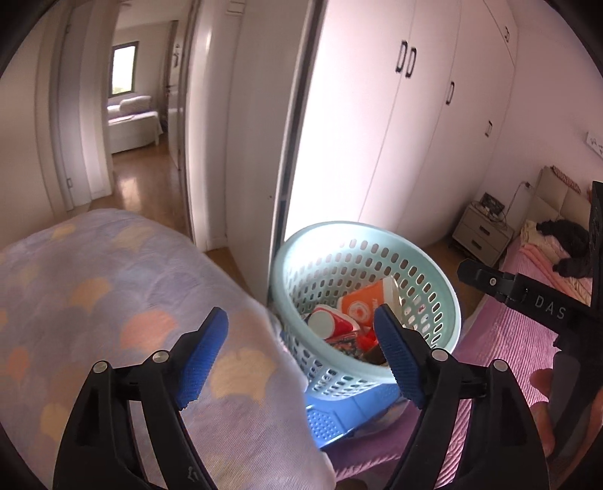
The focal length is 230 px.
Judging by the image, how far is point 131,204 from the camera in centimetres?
159.7

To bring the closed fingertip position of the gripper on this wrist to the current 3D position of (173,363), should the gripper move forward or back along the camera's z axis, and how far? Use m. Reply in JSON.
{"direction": "back", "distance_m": 0.066}

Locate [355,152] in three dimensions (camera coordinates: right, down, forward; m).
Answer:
(0.164, -0.290, 0.638)

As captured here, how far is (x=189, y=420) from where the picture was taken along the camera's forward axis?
10.7 cm

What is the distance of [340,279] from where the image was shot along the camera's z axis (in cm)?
41.8

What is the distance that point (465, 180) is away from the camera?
1.30 m

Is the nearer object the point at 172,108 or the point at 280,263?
the point at 280,263

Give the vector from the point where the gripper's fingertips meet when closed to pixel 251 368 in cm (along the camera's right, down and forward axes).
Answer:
(-3.5, 5.0, 1.7)

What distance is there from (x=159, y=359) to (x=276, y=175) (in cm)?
59.3

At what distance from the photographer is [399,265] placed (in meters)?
0.37

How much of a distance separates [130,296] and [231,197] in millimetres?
932

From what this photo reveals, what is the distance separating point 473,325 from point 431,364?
76.6 cm

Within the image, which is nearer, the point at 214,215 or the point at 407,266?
the point at 407,266

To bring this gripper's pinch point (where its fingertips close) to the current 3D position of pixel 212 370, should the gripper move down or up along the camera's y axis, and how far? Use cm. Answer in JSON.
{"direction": "down", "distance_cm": 5.1}

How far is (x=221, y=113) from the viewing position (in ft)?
2.76

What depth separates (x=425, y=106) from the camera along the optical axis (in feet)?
2.19

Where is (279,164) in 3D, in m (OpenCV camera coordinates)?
(-0.057, -0.224, 0.579)

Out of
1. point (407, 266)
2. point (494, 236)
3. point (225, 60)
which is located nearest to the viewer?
point (407, 266)

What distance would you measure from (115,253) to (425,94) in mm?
983

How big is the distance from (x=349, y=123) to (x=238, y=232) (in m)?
0.69

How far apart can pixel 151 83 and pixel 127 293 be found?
5.13 metres

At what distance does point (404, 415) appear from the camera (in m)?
0.34

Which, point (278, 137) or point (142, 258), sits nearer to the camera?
point (142, 258)

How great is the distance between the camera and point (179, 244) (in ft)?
0.74

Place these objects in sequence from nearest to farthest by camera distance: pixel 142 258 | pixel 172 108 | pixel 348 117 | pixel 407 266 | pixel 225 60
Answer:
pixel 142 258 < pixel 407 266 < pixel 348 117 < pixel 225 60 < pixel 172 108

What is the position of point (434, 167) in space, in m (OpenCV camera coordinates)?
(0.660, -0.410, 0.962)

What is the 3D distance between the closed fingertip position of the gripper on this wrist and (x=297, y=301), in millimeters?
248
